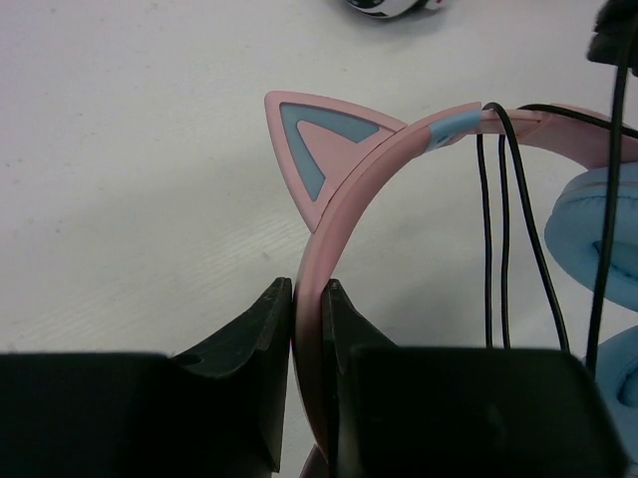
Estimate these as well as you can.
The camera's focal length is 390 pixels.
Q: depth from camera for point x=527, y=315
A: Approx. 337 mm.
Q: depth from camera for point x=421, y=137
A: Approx. 145 mm.
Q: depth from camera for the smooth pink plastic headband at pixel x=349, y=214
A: Approx. 135 mm.
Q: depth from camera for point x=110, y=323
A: Approx. 261 mm.
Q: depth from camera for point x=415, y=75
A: Approx. 365 mm.
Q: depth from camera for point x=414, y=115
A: Approx. 355 mm.
